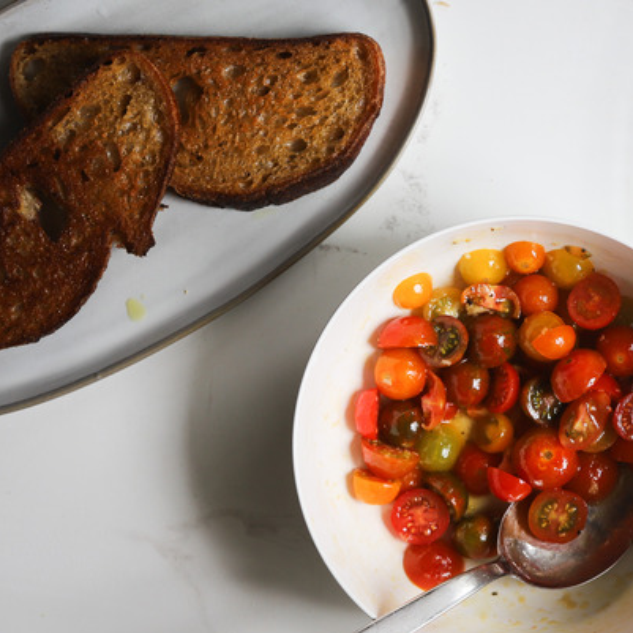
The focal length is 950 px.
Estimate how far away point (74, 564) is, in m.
0.477
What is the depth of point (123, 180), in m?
0.443
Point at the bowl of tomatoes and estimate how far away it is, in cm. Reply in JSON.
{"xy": [520, 426], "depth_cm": 45.0}
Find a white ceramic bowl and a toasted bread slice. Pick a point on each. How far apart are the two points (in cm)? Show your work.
White ceramic bowl: at (510, 602), depth ≈ 44.9 cm
Toasted bread slice: at (237, 106), depth ≈ 45.5 cm
Gap in the image plane ≈ 27.1 cm
Depth gap = 45.5 - 44.9 = 0.6 cm
Distance = √(gap in the image plane² + depth gap²) = √(27.1² + 0.6²) = 27.1 cm
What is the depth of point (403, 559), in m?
0.446
